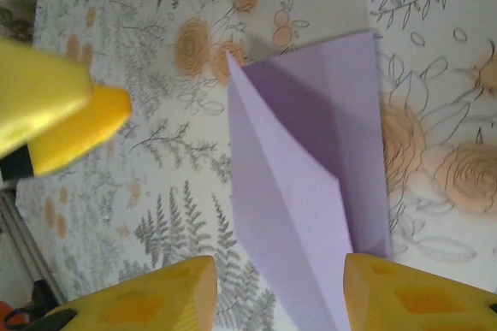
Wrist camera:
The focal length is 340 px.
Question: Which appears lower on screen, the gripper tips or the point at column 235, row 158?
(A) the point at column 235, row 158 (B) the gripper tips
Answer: (B)

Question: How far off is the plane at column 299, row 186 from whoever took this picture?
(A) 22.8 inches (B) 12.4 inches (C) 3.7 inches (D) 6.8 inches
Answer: (D)

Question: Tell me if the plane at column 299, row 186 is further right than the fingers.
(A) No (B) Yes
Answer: (B)

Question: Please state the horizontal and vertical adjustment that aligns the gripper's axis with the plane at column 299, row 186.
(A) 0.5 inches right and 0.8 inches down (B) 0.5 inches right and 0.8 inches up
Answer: (A)

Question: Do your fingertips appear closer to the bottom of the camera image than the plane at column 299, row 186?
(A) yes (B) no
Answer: (A)

